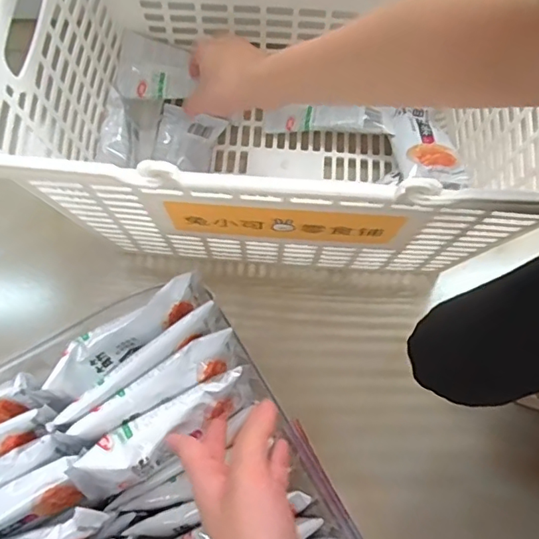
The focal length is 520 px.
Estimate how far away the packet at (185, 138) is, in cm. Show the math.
Edge pixels: (164, 106), (228, 125)
True span ≈ 7.2 cm
Apparent span = √((228 - 164)² + (125 - 106)²) = 67 px
Distance = focal length × true span / apparent span = 520 × 7.2 / 67 = 55.9 cm
